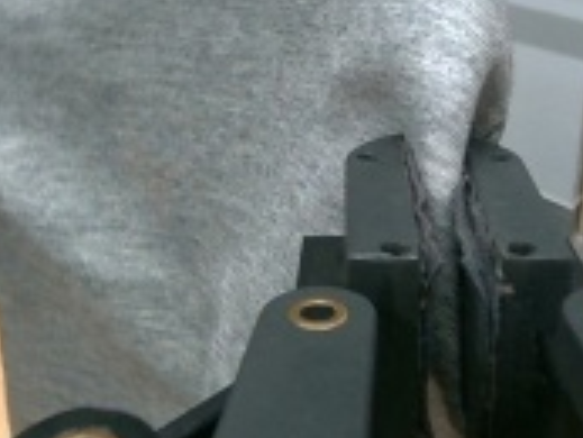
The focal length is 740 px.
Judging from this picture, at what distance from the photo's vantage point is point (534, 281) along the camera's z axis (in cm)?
7.6

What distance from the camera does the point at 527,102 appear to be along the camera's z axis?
1.427 meters

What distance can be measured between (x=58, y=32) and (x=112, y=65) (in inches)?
0.67

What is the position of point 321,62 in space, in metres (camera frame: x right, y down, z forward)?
(0.006, -0.029, 0.133)

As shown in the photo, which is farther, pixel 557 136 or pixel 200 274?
pixel 557 136

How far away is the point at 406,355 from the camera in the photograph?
80mm

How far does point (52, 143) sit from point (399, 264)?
126 mm

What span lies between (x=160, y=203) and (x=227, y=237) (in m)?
0.022

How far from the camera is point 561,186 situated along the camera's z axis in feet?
4.829

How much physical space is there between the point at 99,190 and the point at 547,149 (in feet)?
4.590

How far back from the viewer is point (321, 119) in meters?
0.133

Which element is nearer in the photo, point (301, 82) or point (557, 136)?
point (301, 82)

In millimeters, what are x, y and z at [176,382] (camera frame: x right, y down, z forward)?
(-25, 37, 173)

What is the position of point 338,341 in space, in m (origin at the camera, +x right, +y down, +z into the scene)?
(0.004, 0.011, 0.066)

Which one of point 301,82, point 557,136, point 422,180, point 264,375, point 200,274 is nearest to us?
point 264,375

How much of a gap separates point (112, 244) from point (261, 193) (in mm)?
48

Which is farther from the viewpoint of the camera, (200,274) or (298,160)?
(200,274)

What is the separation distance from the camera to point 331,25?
13.2 cm

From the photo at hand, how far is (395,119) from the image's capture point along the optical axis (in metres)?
0.113

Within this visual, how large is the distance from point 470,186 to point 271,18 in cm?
6.6

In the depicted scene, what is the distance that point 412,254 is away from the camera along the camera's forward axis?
0.257 feet

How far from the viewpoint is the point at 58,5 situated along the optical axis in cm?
17.4

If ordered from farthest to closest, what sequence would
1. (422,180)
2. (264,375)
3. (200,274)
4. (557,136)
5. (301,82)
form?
(557,136)
(200,274)
(301,82)
(422,180)
(264,375)
